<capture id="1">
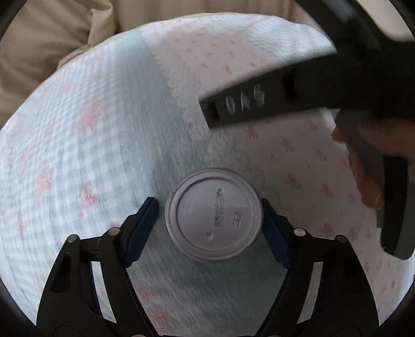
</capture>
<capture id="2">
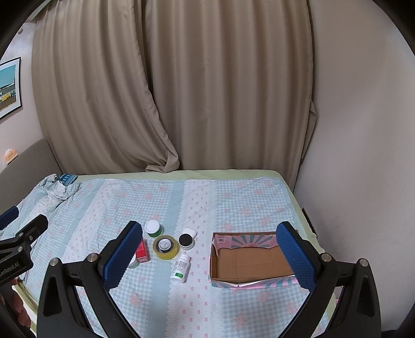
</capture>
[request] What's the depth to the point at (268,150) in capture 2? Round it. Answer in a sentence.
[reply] Judging by eye, the point at (268,150) in capture 2 is 1.02 m from the camera.
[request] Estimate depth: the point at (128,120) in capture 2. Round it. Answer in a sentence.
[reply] Judging by eye, the point at (128,120) in capture 2 is 0.82 m from the camera.
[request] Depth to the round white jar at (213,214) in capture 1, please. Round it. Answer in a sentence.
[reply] From where the picture was taken, the round white jar at (213,214) in capture 1 is about 0.09 m away.
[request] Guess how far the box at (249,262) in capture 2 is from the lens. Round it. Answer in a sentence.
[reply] The box at (249,262) in capture 2 appears at a camera distance of 0.51 m.
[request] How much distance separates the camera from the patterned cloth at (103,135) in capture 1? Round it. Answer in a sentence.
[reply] The camera is separated from the patterned cloth at (103,135) in capture 1 by 0.15 m.
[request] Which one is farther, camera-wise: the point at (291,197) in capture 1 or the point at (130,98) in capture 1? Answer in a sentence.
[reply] Of the point at (291,197) in capture 1 and the point at (130,98) in capture 1, the one sitting further away is the point at (130,98) in capture 1.
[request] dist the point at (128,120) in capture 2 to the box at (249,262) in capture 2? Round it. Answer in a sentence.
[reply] The distance from the point at (128,120) in capture 2 to the box at (249,262) in capture 2 is 0.96 m.
